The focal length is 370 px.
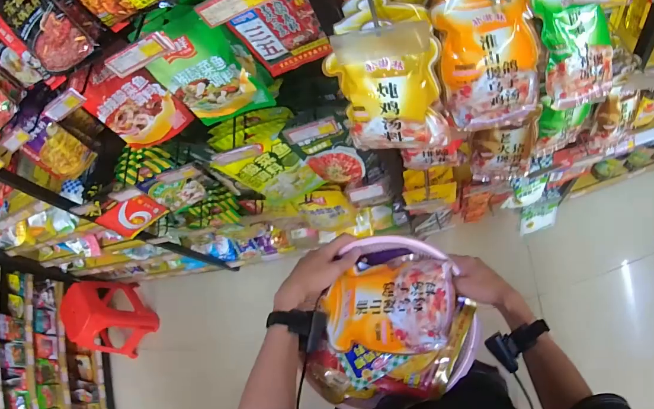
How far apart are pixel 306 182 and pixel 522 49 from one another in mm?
611

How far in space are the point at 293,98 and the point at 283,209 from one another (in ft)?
1.334

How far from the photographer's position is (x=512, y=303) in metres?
0.467

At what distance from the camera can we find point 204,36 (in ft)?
1.646

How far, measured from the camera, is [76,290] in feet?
4.800

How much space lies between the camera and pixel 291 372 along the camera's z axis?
468 millimetres

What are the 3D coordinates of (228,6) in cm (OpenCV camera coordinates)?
(-11.8, -23.8, 38.3)

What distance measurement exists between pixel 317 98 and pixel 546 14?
502 mm

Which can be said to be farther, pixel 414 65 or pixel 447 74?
pixel 447 74

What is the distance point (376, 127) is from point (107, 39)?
16.84 inches

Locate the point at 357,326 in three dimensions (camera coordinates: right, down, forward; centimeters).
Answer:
(4.8, 18.7, 53.8)

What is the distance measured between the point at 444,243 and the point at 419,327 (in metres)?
1.029

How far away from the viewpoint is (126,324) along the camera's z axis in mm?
1604

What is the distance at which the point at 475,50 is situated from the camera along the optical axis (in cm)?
41.2

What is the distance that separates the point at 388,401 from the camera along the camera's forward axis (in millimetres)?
506

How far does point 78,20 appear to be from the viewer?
38.9 centimetres

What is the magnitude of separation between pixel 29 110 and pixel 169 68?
463 mm

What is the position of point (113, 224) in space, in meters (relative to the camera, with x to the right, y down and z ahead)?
(-0.669, 0.069, 1.009)

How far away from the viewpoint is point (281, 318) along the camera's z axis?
51.5cm
